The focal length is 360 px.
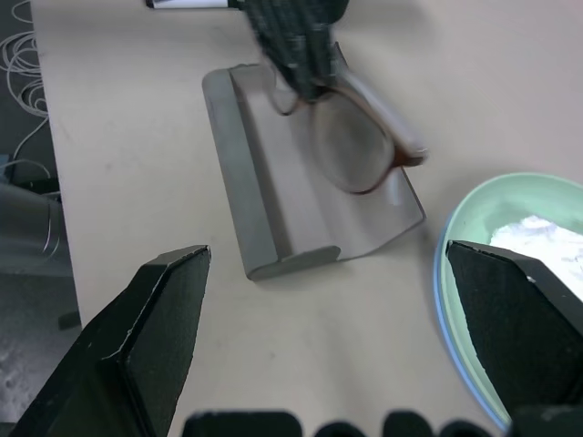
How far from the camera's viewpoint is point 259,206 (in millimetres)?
226

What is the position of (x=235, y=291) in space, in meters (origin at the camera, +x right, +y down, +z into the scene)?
(-0.032, 0.045, 0.222)

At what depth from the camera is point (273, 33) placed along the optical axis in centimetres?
16.6

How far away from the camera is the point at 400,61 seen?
0.340 m

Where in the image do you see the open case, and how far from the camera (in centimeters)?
(274, 201), 24.4 centimeters

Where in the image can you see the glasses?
(351, 137)

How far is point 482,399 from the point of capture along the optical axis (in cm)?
19.2

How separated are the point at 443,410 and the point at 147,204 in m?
0.223

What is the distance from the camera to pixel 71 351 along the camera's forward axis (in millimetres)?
60

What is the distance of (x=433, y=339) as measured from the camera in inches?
9.02

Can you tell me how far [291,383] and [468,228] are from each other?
155mm

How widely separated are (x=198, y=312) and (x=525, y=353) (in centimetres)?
7.6

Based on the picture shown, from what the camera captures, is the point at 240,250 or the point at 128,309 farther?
the point at 240,250

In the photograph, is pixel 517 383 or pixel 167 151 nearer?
pixel 517 383

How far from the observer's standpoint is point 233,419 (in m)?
0.051

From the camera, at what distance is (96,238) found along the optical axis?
219mm

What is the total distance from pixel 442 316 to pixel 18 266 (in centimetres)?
43.4

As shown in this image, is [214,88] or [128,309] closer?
[128,309]

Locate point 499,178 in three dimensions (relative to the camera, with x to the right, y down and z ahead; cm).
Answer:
(14.8, -2.8, 25.0)
